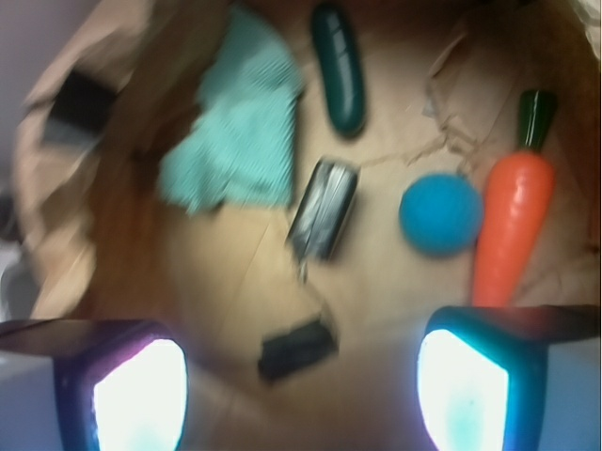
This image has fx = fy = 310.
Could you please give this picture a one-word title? Assortment
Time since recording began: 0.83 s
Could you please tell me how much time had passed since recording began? 0.83 seconds had passed since recording began.
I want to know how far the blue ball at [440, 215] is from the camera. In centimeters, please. approx. 13.8 cm
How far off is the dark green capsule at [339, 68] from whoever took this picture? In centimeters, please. approx. 16.7 cm
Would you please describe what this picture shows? A gripper with two brightly lit fingers is held over a brown surface with a teal cloth, a blue ball, an orange carrot, a dark green rounded object and two dark objects lying on it.
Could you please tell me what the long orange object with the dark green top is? It looks like a carrot, probably a toy one.
